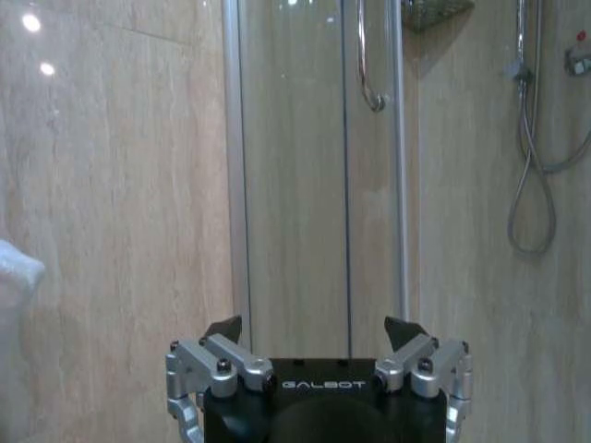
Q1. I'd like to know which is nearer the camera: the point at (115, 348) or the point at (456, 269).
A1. point at (115, 348)

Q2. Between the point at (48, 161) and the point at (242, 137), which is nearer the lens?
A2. point at (48, 161)

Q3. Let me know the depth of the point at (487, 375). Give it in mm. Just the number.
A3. 1060

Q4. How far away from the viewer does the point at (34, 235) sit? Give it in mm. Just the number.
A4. 567

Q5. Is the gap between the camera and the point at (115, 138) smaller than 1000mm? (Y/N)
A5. Y

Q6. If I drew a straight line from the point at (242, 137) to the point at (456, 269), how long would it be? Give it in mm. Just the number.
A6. 870

